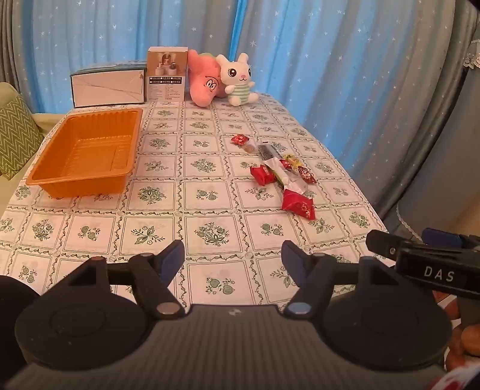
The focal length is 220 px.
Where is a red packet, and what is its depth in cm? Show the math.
Location: (298, 207)
Endpoints: (295, 214), (303, 194)
Span in the image = √((303 − 295)² + (214 − 194)²) = 22 px
Real span ≈ 3.8 cm
Distance from the camera = focal length × real span ÷ span in the image = 220 × 3.8 ÷ 22 = 38.0 cm
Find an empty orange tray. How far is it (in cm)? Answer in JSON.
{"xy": [87, 180], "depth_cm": 31.2}
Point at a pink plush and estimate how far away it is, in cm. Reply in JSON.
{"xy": [204, 81], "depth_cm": 69.9}
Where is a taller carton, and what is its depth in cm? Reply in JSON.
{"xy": [166, 75], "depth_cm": 65.5}
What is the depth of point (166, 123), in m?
0.592
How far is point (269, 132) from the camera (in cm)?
64.1
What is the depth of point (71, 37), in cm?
73.5
